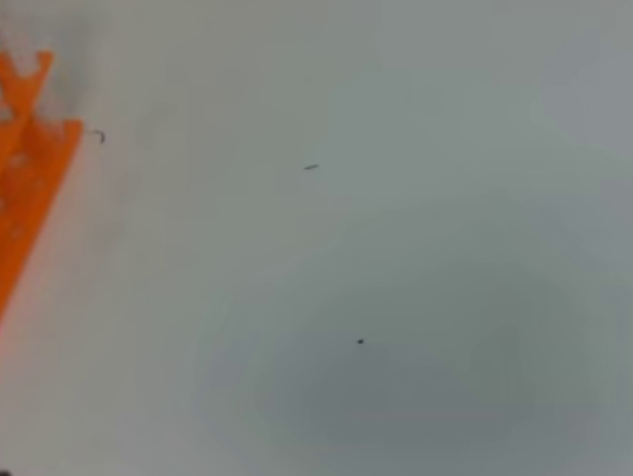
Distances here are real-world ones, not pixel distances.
**Question:** What's the length of the vector from point (63, 458) to point (374, 156)?
**Answer:** 23.5 cm

**Question:** Quick sanity check: point (374, 156) more than 100 cm out from the camera? Yes or no?
**Answer:** no

**Question:** Compute the depth difference, point (405, 24) minus point (342, 412).
**Answer:** 20.9 cm

**Question:** Nearer to camera: point (161, 141), or point (63, 458)?
**Answer:** point (63, 458)

**Question:** What distance separates point (161, 141) from point (599, 317)?
**Answer:** 27.6 cm

